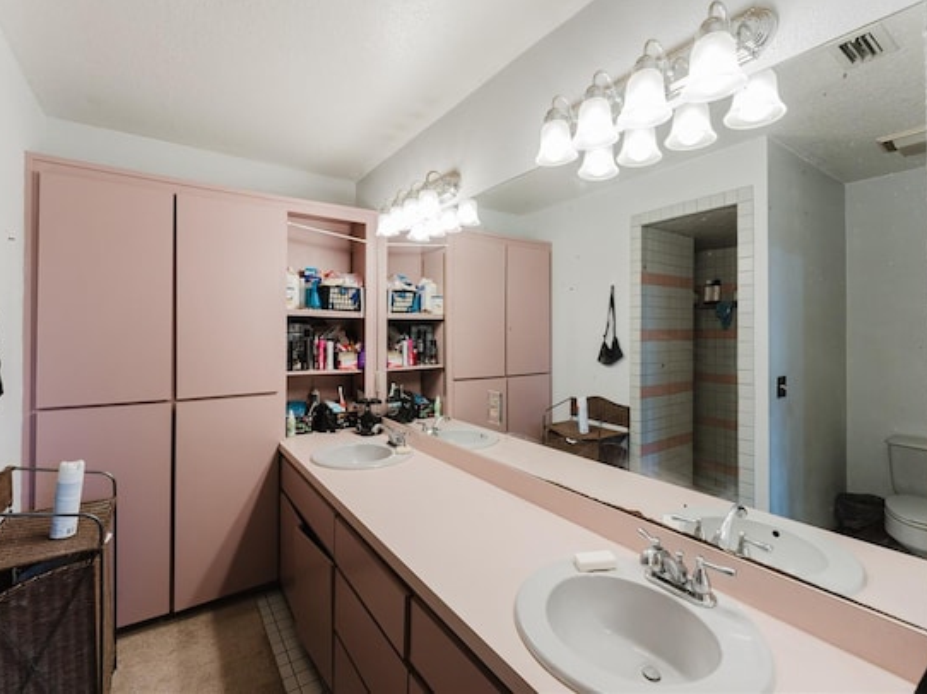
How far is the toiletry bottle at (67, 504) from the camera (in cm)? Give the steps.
Endpoints: (72, 460), (62, 539)
True span ≈ 26.5 cm
Span in the image = √((72 - 62)² + (539 - 460)²) = 80 px
Focal length ≈ 440 px
Depth = focal length × true span / span in the image = 440 × 26.5 / 80 = 145.8 cm
